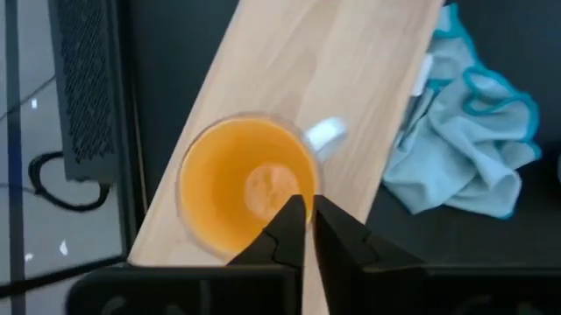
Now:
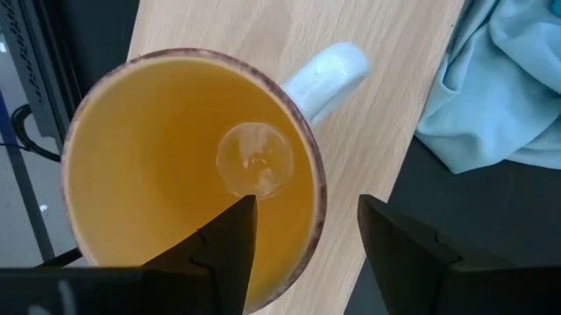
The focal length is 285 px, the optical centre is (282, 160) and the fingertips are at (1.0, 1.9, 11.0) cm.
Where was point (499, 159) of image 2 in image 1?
[439, 203]
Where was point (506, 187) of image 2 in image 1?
[448, 225]
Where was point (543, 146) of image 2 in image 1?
[466, 194]
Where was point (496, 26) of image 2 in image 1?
[432, 116]
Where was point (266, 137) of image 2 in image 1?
[281, 176]
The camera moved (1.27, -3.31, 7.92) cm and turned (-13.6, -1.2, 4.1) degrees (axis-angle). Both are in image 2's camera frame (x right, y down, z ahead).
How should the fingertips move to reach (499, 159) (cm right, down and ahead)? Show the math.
Same point in image 1: (439, 203)
Lens distortion: small
Without the rotation = (439, 203) rotated by (13.6, 1.2, -4.1) degrees = (447, 123)
Disparity in x = 447 - 499 = -52 px
Pixels from centre = 447 - 282 = 165 px
Depth = (focal length · move right - pixels from centre · move ahead) / disparity = (285 · 1.27 - 165 · 7.92) / (-52) = (361.95 - 1306.8) / (-52) = -944.85 / (-52) = 18.2 cm
Right of the camera = (x - centre x) · depth / focal length = (499 - 282) · 18.2 / 285 = 13.9 cm
Down from the camera = (y - centre y) · depth / focal length = (159 - 160) · 18.2 / 285 = -0.1 cm
From the fingertips = (right, down, depth) - fingertips = (13.9, -0.1, 18.2) - (1.0, 1.9, 11.0) = (12.9, -2.0, 7.2) cm
Between the fingers? no
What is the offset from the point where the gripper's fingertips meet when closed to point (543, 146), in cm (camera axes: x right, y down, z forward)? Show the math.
Same point in image 1: (466, 194)
Lens distortion: small
Without the rotation = (466, 194) rotated by (13.6, 1.2, -4.1) degrees = (475, 112)
Disparity in x = 475 - 543 = -68 px
Pixels from centre = 475 - 282 = 193 px
Depth = (focal length · move right - pixels from centre · move ahead) / disparity = (285 · 1.27 - 193 · 7.92) / (-68) = (361.95 - 1528.56) / (-68) = -1166.61 / (-68) = 17.2 cm
Right of the camera ≈ 15.9 cm
Down from the camera ≈ -0.9 cm
From the fingertips = (right, down, depth) - fingertips = (15.9, -0.9, 17.2) - (1.0, 1.9, 11.0) = (14.9, -2.8, 6.2) cm
Between the fingers? no
